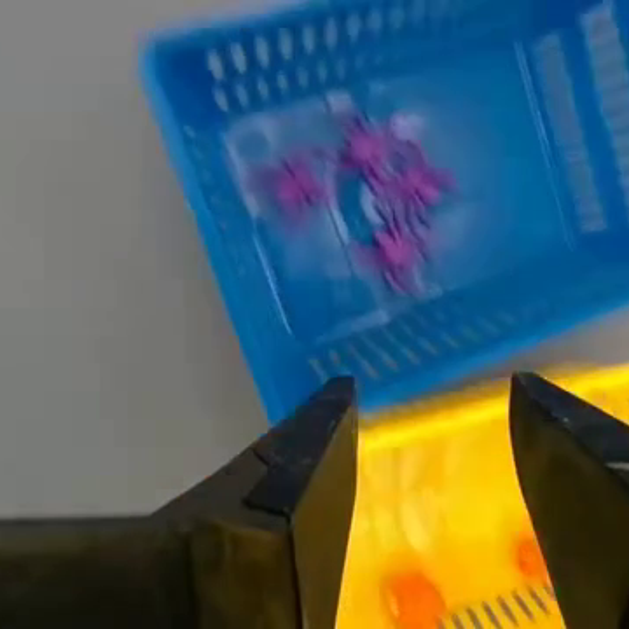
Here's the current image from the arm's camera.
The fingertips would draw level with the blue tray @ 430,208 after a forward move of 12.1 centimeters.
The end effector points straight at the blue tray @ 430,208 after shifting 1.1 centimeters right and 1.7 centimeters up.
